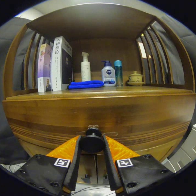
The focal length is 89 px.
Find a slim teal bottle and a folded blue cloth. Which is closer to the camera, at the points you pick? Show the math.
Slim teal bottle: pixel (118, 72), depth ≈ 38.5 cm
Folded blue cloth: pixel (85, 84), depth ≈ 33.7 cm
Depths: 33.7 < 38.5
Closer to the camera: folded blue cloth
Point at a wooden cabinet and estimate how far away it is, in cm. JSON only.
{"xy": [27, 114], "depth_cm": 15.8}
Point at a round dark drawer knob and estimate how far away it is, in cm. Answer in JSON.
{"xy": [92, 143], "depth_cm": 11.5}
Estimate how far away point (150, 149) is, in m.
0.14
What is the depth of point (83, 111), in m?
0.15
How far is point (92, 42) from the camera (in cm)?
44.2
